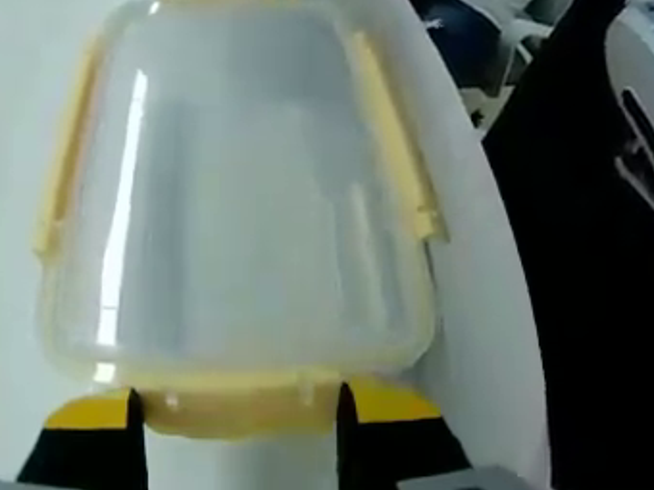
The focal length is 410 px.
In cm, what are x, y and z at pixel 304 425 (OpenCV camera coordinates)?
(-0.4, 5.2, 10.9)

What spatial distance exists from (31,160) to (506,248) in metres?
0.327

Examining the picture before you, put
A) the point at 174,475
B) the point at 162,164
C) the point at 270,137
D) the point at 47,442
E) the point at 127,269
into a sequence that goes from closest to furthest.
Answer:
1. the point at 47,442
2. the point at 174,475
3. the point at 127,269
4. the point at 162,164
5. the point at 270,137

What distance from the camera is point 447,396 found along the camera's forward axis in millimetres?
212

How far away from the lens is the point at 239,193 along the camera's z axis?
236 mm

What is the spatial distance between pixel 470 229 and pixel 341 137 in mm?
107

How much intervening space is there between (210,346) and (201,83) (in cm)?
18.5

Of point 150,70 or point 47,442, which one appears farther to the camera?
point 150,70

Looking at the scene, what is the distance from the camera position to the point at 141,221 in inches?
8.41

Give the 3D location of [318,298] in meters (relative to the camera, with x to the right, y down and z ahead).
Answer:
(-0.004, 0.029, 0.220)

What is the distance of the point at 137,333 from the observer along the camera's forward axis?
18.9 cm

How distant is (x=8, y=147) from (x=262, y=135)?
18.2 centimetres

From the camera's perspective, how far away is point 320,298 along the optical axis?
0.721ft

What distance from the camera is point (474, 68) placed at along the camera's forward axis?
0.826 meters

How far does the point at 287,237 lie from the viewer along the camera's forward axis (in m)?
0.230

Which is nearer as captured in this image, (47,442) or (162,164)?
(47,442)

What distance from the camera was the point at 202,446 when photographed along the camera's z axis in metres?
0.174

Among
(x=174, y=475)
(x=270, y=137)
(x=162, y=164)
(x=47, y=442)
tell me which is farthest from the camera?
(x=270, y=137)

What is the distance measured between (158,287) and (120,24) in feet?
0.489

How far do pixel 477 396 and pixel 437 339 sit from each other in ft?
0.146

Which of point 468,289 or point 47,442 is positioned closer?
point 47,442

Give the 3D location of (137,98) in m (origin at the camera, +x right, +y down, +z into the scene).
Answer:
(-0.130, -0.102, 0.248)

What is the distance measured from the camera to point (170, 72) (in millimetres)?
264
